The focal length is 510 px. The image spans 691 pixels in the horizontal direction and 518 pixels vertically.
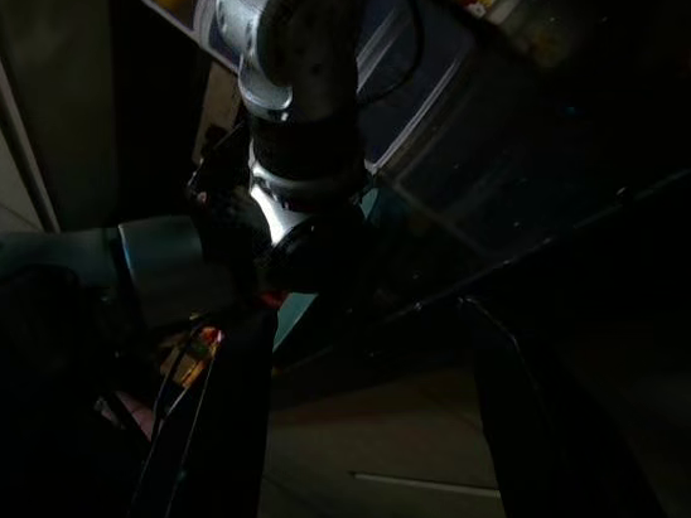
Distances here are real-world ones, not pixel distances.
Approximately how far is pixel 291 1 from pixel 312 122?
2.34 inches

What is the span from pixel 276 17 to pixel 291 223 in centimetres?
11.3

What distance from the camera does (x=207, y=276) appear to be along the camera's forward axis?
28.7 centimetres

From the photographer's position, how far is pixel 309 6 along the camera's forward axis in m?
0.209

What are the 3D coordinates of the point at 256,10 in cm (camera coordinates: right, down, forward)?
(-3.6, -10.1, 20.2)

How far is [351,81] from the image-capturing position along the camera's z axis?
0.249 meters

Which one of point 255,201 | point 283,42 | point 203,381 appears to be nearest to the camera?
point 203,381

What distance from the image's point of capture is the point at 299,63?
0.226m

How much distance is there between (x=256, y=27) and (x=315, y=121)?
57 mm

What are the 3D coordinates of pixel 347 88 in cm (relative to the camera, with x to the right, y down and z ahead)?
(0.1, -8.5, 24.9)

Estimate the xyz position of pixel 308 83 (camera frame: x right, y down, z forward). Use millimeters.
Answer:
(-17, -82, 235)

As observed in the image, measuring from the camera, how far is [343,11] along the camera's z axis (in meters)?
0.218

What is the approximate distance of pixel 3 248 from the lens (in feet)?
0.784

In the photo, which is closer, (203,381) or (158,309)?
(203,381)

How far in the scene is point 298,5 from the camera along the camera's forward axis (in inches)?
8.13

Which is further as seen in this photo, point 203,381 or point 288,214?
point 288,214

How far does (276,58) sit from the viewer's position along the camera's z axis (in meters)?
0.218

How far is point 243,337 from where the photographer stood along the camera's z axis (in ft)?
0.308

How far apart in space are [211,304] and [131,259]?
0.171 feet

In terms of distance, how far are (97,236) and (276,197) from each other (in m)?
0.099

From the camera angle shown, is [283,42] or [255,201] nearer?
[283,42]

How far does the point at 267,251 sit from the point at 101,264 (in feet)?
0.290

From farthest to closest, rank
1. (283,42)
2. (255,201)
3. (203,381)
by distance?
1. (255,201)
2. (283,42)
3. (203,381)
